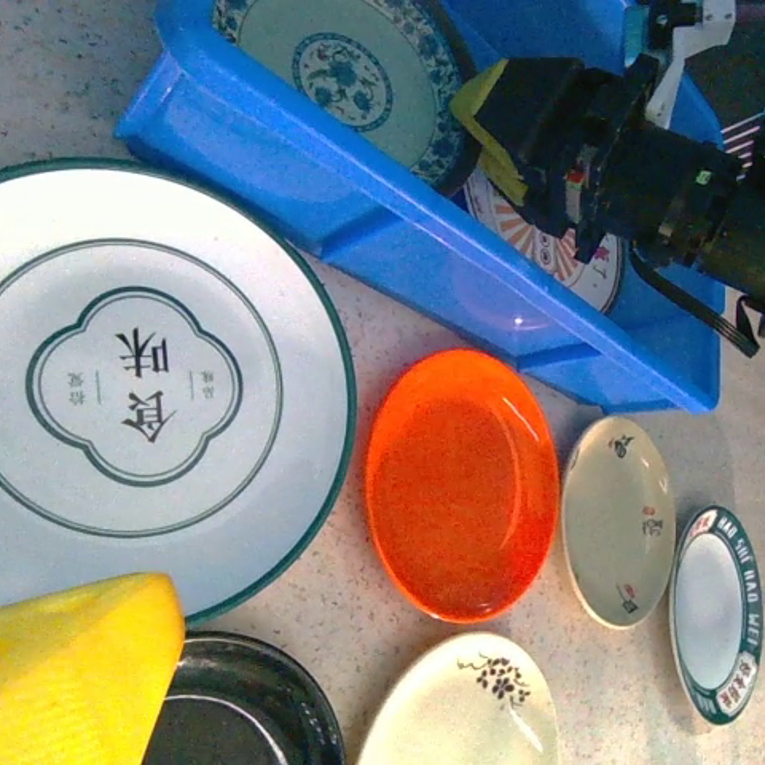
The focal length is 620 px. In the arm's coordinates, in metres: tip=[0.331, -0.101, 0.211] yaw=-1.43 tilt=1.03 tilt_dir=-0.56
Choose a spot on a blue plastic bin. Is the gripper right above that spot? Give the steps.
Blue plastic bin: at (212, 115)
Going straight down, the gripper lands at: (95, 562)
Error right in the picture ≈ -0.003 m
Error up in the picture ≈ 0.153 m
Picture right, in the arm's axes = (cos(yaw), sin(yaw)) = (cos(-1.43), sin(-1.43)) = (0.140, -0.990)
Picture up, in the arm's axes = (-sin(yaw), cos(yaw)) = (0.990, 0.140)
Move = error right × picture right + error up × picture up = -0.003 × (0.140, -0.990) + 0.153 × (0.990, 0.140) = (0.151, 0.024) m
Goal = tip + move = (0.331, -0.101) + (0.151, 0.024) = (0.482, -0.077) m
Length of the move = √(0.151² + 0.024²) = 0.153 m
Lined up (within 0.02 m)? 0.153 ≥ 0.02, so no
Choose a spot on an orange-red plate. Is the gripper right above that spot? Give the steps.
Orange-red plate: at (461, 482)
Going straight down, the gripper lands at: (95, 562)
Error right in the picture ≈ 0.186 m
Error up in the picture ≈ 0.041 m
Picture right, in the arm's axes = (cos(yaw), sin(yaw)) = (cos(-1.43), sin(-1.43)) = (0.140, -0.990)
Picture up, in the arm's axes = (-sin(yaw), cos(yaw)) = (0.990, 0.140)
Move = error right × picture right + error up × picture up = 0.186 × (0.140, -0.990) + 0.041 × (0.990, 0.140) = (0.067, -0.178) m
Goal = tip + move = (0.331, -0.101) + (0.067, -0.178) = (0.398, -0.279) m
Length of the move = √(0.067² + (-0.178)²) = 0.190 m
Lined up (within 0.02 m)? 0.190 ≥ 0.02, so no
